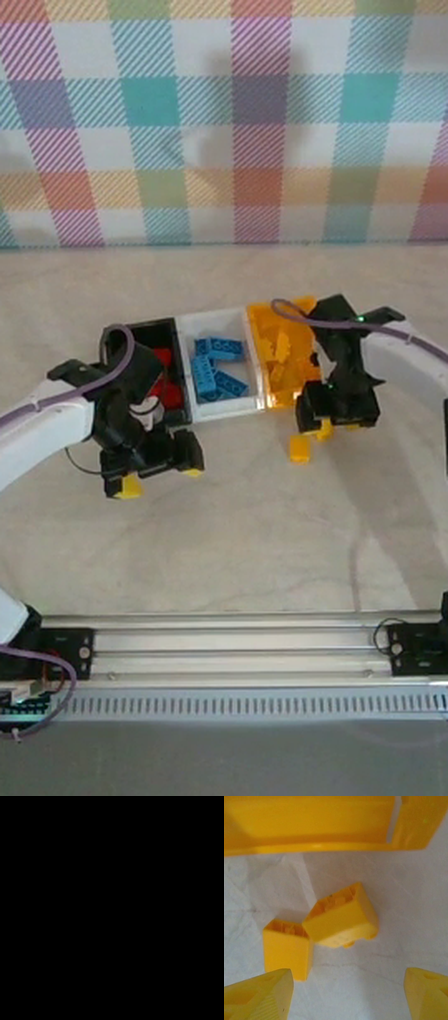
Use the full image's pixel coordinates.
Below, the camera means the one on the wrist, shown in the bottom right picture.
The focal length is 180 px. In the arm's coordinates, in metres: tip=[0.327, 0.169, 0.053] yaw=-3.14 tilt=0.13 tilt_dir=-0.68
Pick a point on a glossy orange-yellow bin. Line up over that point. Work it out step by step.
Glossy orange-yellow bin: pixel (291, 819)
Going straight down, the gripper lands at: (352, 946)
Error right in the picture: about -0.019 m
Error up in the picture: about 0.072 m
Picture right, in the arm's axes = (cos(yaw), sin(yaw)) = (cos(-3.14), sin(-3.14)) = (-1.000, -0.002)
Picture up, in the arm's axes = (-sin(yaw), cos(yaw)) = (0.002, -1.000)
Move = error right * picture right + error up * picture up = -0.019 * (-1.000, -0.002) + 0.072 * (0.002, -1.000) = (0.019, -0.072) m
Target = tip + move = (0.327, 0.169) + (0.019, -0.072) = (0.346, 0.097) m
Length of the move = sqrt(0.019^2 + (-0.072)^2) = 0.074 m
Lined up already (within 0.02 m)? 0.074 >= 0.02, so no
